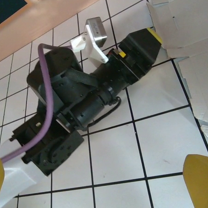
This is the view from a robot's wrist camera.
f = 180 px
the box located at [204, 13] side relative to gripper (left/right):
Right.
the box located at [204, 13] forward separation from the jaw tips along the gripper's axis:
32.3 cm.
